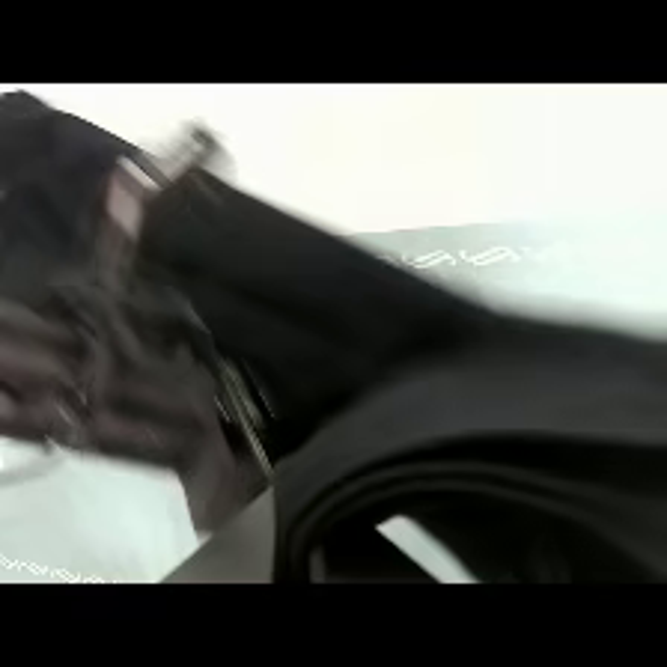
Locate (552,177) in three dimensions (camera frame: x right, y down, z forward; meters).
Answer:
(0.143, -0.105, 0.372)

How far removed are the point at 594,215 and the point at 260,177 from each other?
210mm

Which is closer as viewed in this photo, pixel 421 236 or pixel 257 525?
pixel 257 525

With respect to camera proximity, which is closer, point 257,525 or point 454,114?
point 257,525

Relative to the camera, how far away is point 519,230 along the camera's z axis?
0.379m

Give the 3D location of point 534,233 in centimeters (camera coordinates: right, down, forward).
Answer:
(13.5, -7.5, 37.6)

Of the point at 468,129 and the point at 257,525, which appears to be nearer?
the point at 257,525

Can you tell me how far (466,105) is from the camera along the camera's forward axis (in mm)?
395

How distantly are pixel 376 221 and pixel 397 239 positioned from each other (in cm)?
1.8

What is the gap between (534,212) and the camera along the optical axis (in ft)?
1.233

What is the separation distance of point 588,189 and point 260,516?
0.952 ft

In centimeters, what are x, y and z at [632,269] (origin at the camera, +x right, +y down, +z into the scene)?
(17.6, -5.2, 35.2)

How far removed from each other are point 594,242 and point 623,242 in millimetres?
14

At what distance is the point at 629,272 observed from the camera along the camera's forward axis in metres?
0.353

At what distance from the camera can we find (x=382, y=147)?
418 millimetres

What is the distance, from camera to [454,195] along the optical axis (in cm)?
39.7

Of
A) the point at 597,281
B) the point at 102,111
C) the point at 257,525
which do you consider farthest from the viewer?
the point at 102,111

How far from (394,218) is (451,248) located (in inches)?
1.58

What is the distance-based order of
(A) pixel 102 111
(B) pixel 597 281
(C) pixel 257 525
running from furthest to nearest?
(A) pixel 102 111 > (B) pixel 597 281 > (C) pixel 257 525

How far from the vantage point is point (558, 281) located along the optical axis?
37.0 cm

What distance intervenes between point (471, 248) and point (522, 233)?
28 millimetres

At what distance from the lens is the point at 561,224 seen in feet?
1.211

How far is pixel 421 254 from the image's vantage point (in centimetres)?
40.6
